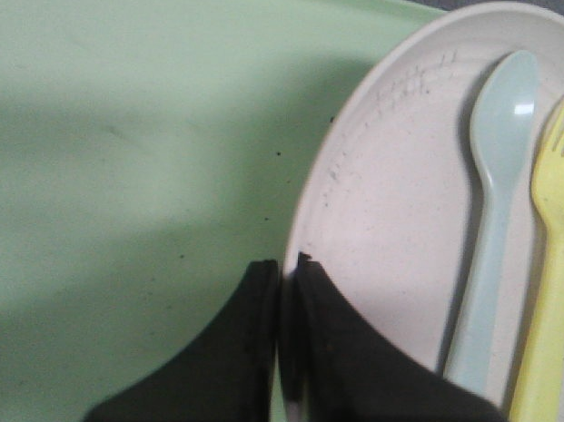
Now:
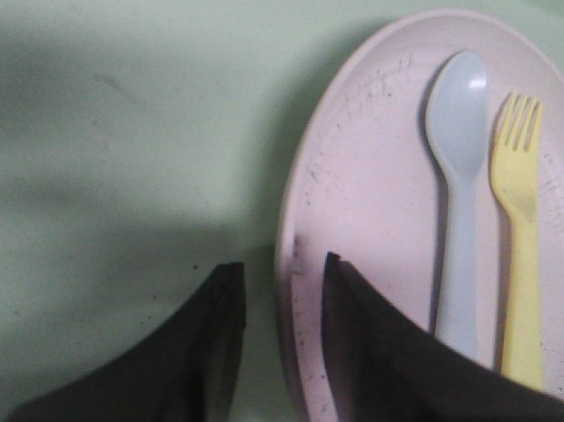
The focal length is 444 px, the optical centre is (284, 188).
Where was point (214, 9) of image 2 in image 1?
[184, 68]
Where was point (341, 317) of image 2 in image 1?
on the gripper
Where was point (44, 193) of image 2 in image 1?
[71, 212]
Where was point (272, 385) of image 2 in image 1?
hidden
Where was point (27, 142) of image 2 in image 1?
[57, 177]
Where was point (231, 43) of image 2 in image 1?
[199, 91]
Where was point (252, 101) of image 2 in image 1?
[219, 132]
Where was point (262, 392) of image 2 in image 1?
hidden
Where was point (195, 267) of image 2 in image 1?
[185, 259]
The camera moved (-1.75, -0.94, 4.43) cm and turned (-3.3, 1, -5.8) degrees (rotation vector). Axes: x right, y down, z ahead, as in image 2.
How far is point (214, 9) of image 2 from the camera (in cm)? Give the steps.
Match in image 1: (184, 68)
Lens distortion: small
Without the rotation = (184, 68) rotated by (3.3, -1, 5.8) degrees = (188, 29)
Shift in x = 188 - 214 = -26 px
Pixels from centre = 188 - 284 = -96 px
Depth = (focal length * move right - pixels from centre * move ahead) / shift = (444 * (-1.75) - (-96) * 4.43) / (-26) = (-777 - (-425.28)) / (-26) = -351.72 / (-26) = 13.5 cm
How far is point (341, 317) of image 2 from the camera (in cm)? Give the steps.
Match in image 1: it moves with the camera, so can't triangulate
Depth: about 10.3 cm
